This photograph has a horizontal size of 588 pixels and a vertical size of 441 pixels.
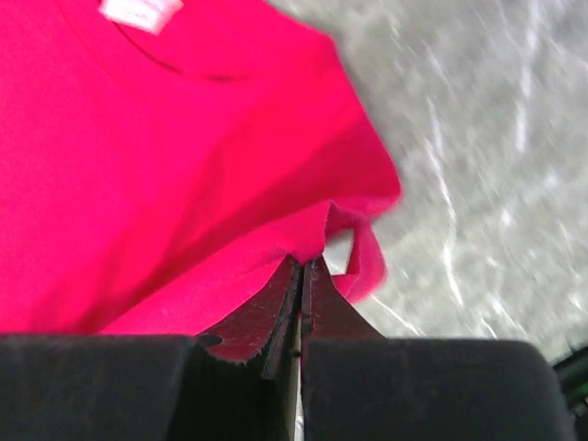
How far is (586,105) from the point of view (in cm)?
20.7

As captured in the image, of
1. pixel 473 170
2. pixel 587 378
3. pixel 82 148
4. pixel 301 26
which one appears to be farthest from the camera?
pixel 587 378

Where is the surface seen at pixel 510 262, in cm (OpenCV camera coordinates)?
(13.1, 2.5, 24.9)

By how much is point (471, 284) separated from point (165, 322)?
193 mm

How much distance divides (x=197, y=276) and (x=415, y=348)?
235 millimetres

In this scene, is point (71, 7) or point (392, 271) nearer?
point (71, 7)

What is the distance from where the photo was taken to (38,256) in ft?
0.927

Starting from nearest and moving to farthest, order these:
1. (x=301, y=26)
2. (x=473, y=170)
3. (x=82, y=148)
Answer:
(x=301, y=26), (x=473, y=170), (x=82, y=148)

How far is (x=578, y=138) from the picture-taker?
8.45 inches

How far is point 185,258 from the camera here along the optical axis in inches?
10.59

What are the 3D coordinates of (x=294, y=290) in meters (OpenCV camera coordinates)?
(0.000, 0.018, 0.110)

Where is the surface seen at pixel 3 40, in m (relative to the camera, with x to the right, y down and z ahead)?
(-0.150, -0.093, 0.226)

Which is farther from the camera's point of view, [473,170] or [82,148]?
[82,148]

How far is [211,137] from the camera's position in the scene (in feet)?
0.778

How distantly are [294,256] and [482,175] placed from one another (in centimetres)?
14.0

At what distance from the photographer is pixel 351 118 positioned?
224mm

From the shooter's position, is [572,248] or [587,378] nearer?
[572,248]

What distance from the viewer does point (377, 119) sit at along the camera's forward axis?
0.222 m

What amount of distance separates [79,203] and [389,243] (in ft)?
0.620

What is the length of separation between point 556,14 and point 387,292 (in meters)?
0.175

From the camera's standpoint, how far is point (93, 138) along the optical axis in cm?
24.5

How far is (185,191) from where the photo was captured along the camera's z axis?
252 millimetres

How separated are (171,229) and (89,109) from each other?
8.1 cm
